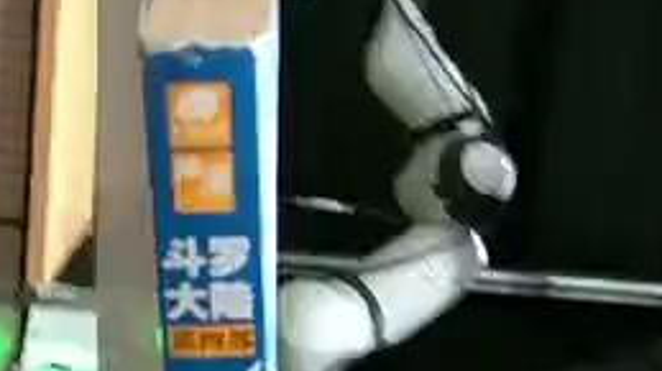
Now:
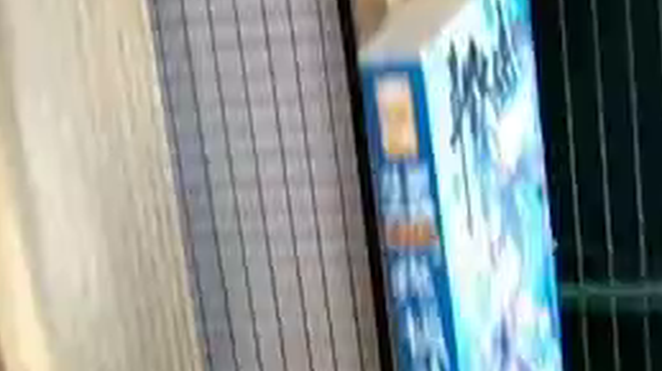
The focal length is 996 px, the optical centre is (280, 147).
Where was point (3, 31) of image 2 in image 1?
out of view
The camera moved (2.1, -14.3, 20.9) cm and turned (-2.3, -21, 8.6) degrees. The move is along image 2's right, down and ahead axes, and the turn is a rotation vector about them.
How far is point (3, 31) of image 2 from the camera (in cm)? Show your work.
In image 1: out of view, so can't triangulate
Estimated depth: about 34.5 cm
